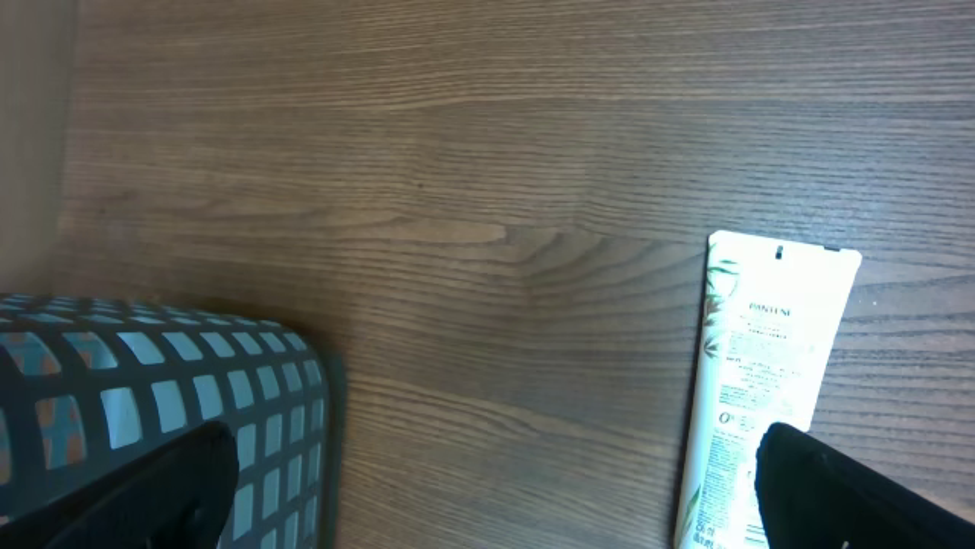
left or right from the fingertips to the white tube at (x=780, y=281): Right.
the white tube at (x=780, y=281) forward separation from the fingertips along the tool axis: 183 mm.
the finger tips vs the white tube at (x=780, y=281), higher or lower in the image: Lower.
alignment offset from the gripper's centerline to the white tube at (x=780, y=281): Right: 167 mm; down: 55 mm.
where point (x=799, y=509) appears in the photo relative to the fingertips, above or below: Below.
